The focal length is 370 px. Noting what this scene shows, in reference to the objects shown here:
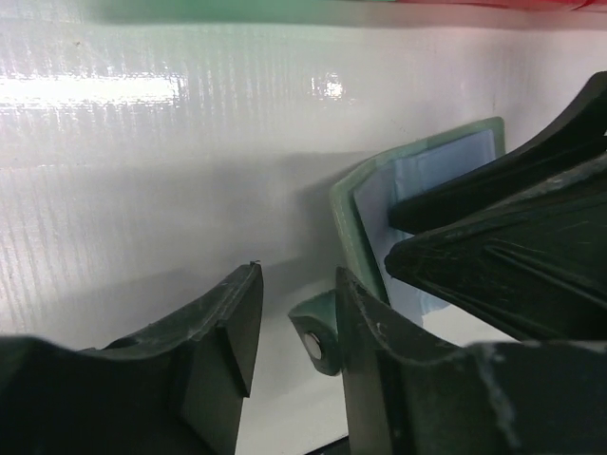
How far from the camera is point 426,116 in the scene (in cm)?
20.4

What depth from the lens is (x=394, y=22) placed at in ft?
0.607

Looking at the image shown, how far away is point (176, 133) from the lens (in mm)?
151

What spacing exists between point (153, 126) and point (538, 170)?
0.561 ft

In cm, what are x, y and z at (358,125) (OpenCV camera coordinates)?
(2.7, -5.1, 18.6)

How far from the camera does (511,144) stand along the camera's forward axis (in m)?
0.237

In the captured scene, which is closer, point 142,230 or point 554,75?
point 142,230

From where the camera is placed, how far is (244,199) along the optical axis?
0.168 metres

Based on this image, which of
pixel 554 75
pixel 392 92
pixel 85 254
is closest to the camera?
pixel 85 254

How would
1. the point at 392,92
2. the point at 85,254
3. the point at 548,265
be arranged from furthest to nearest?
the point at 392,92, the point at 85,254, the point at 548,265

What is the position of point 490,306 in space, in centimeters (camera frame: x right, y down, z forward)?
(6.7, 2.8, 13.4)

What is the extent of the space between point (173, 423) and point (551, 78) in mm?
289

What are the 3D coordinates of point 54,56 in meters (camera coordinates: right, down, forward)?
(-0.087, -0.060, 0.130)

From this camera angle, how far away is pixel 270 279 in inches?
7.09

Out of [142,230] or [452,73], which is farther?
[452,73]

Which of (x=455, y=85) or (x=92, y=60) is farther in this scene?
(x=455, y=85)

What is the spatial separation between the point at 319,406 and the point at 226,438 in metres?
0.125

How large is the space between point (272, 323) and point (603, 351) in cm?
16.1

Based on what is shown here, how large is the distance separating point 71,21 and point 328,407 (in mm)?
215

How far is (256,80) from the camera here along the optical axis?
0.161 meters

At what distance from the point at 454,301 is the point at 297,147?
0.311ft

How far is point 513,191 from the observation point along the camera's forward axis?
178 millimetres

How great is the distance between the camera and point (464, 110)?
8.45 inches
